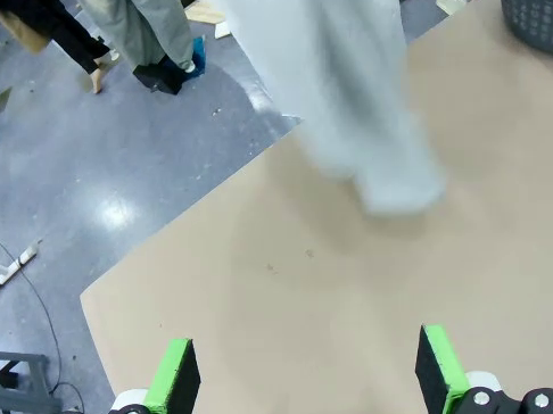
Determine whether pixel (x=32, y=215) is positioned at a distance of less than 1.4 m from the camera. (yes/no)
no
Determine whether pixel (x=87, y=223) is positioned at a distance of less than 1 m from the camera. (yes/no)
no
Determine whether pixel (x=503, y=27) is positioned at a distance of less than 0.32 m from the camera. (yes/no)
no
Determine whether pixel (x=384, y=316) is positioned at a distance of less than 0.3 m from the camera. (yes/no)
no
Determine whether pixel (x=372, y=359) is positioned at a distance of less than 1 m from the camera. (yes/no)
yes
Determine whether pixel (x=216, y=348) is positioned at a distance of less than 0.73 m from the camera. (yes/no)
yes
